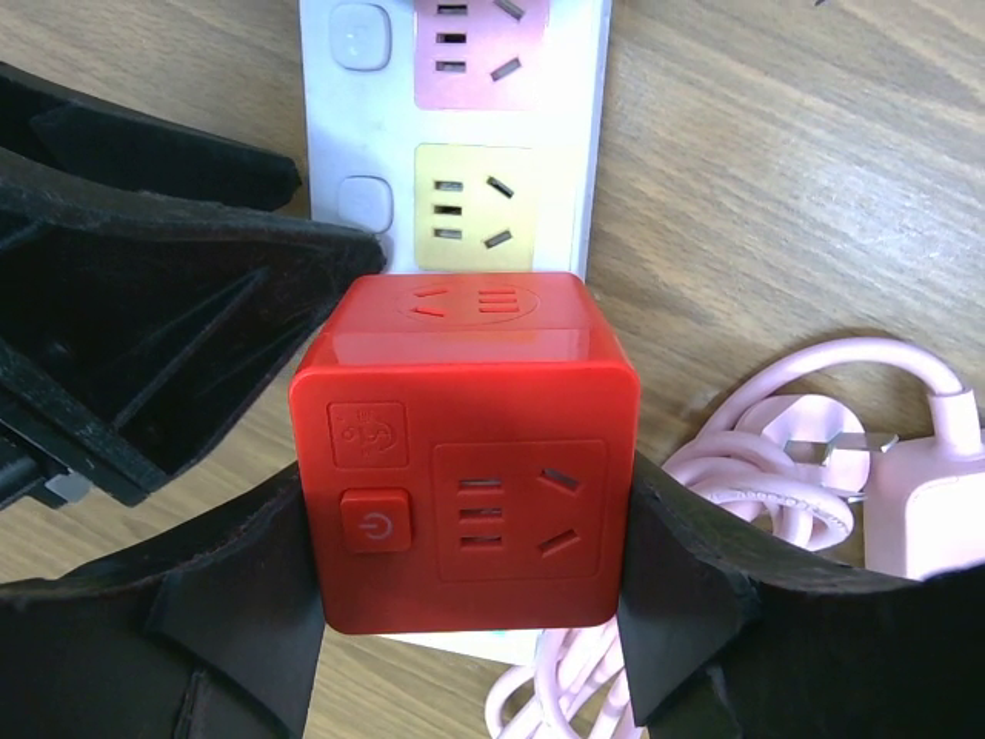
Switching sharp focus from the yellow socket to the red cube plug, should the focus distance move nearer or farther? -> nearer
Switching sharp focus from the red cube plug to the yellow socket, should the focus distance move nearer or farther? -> farther
